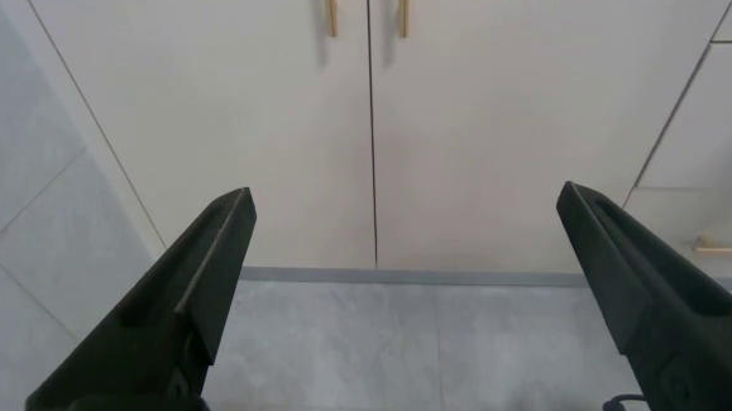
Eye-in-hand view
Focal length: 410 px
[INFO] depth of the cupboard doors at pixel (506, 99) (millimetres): 547
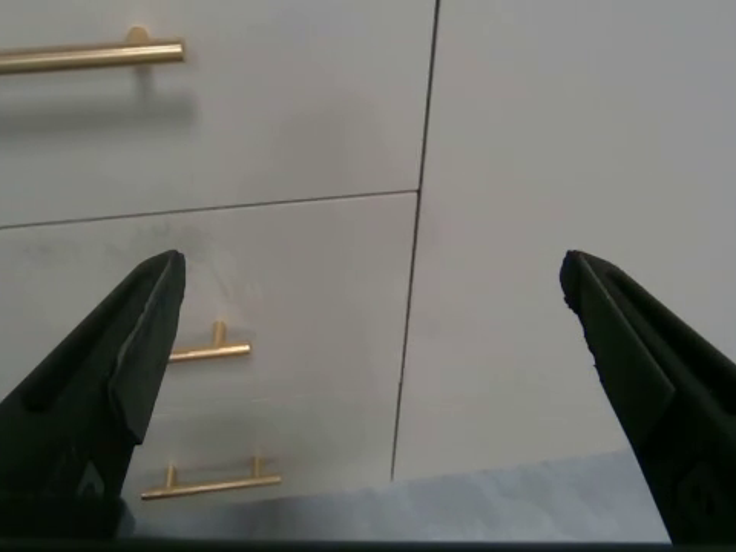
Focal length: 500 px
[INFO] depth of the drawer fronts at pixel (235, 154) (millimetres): 306
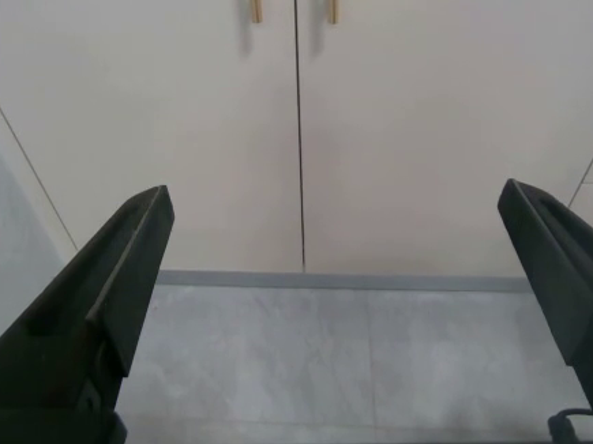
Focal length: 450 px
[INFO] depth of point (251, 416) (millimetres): 772
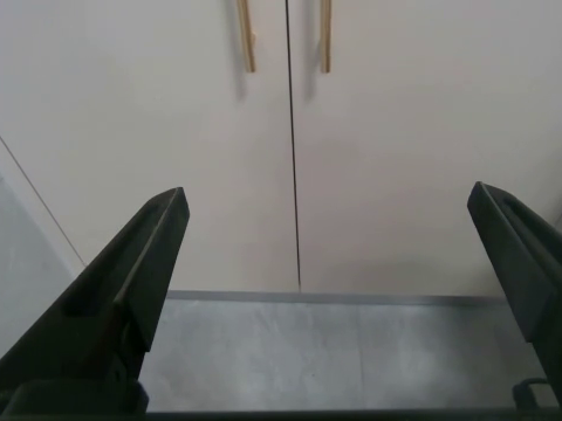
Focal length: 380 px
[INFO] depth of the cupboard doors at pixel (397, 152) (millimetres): 500
